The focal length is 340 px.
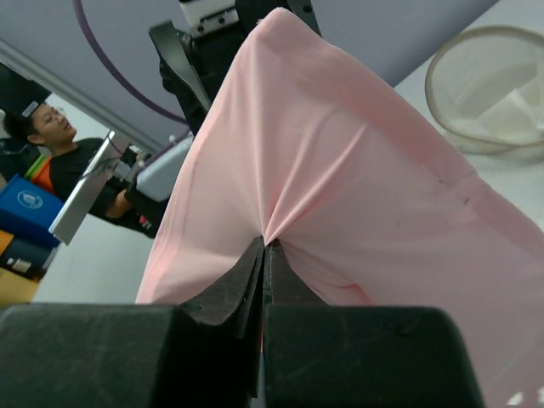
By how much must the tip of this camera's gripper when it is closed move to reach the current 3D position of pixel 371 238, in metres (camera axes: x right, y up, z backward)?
(0.049, 0.001, -0.009)

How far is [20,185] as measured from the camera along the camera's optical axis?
225.4 centimetres

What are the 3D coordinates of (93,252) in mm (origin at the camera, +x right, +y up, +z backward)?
(-1276, -348, -2279)

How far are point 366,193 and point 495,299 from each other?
8.3 centimetres

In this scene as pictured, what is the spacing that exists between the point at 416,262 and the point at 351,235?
35mm

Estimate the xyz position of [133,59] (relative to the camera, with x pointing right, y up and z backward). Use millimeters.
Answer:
(-284, 281, -649)

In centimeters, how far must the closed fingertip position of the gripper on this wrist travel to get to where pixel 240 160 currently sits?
4.1

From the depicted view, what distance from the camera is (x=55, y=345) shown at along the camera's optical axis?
31mm

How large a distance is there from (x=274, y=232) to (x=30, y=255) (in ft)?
8.62

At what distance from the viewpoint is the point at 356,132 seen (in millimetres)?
158

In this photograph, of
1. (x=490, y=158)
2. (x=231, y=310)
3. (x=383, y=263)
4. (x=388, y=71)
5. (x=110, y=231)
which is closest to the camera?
(x=231, y=310)

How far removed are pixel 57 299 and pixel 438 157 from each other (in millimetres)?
2399

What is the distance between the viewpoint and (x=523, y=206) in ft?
1.32

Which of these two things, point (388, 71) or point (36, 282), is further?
point (36, 282)

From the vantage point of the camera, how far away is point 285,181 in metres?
0.15

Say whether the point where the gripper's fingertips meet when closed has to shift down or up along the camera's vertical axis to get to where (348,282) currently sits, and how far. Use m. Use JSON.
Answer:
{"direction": "down", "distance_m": 0.019}

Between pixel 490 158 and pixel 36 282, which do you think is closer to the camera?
pixel 490 158

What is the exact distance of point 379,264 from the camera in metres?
0.16

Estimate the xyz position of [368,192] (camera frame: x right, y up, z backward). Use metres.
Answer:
(0.042, 0.005, -0.158)

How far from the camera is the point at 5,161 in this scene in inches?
88.58

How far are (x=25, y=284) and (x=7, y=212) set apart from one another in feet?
1.58

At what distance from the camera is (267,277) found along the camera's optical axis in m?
0.10

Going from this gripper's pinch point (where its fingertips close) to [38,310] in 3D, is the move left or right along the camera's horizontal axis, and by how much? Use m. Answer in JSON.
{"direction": "left", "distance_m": 0.019}

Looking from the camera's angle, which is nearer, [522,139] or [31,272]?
[522,139]

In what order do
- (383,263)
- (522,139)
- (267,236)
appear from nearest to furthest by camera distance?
(267,236)
(383,263)
(522,139)

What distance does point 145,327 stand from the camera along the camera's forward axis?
0.03 metres

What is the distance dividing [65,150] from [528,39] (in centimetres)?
165.5
